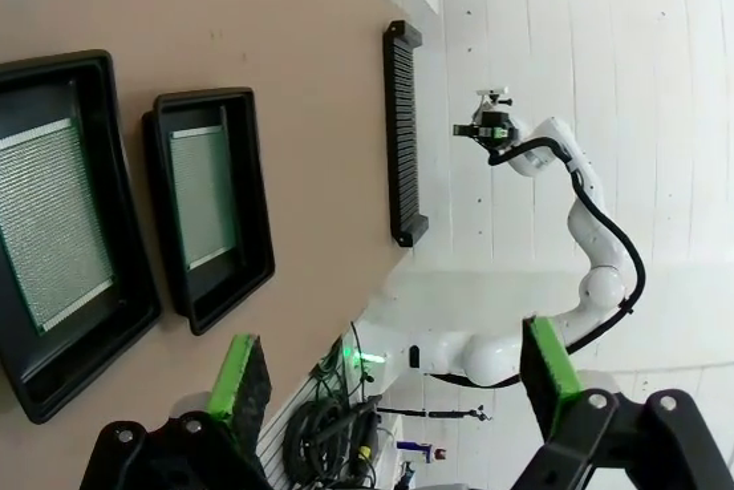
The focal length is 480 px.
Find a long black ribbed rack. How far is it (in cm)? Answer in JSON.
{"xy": [401, 37], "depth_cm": 97.2}
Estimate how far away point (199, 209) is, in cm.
40.1
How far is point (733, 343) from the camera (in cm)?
181.6
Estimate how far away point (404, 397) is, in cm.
239.2
